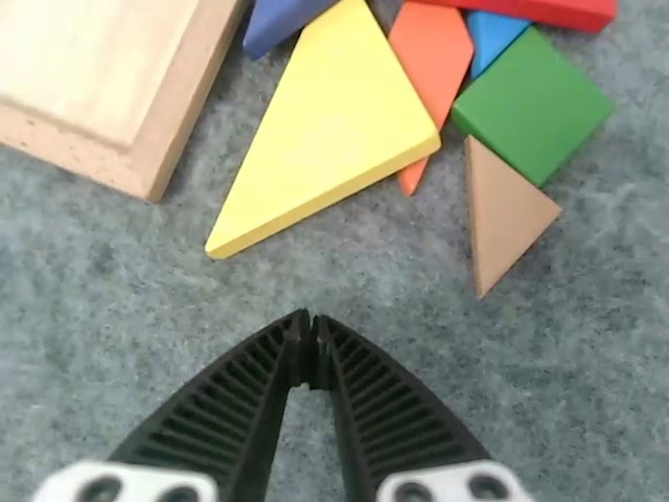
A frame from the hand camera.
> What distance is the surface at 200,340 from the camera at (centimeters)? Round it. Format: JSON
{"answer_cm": 15}
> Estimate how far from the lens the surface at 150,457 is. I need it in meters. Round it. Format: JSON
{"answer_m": 0.08}
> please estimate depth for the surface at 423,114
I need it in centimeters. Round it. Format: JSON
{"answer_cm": 14}
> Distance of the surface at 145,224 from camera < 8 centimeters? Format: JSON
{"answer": false}
